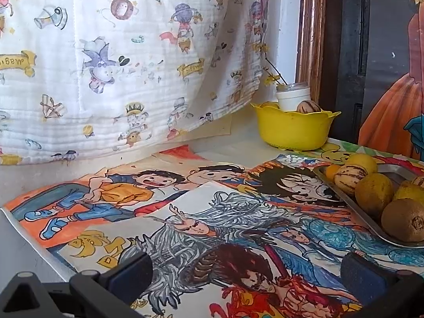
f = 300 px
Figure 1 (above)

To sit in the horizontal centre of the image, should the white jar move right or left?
left
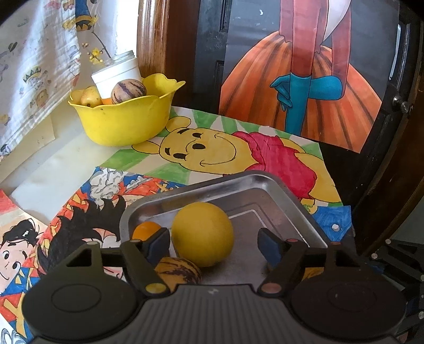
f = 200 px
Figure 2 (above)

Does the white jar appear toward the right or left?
left
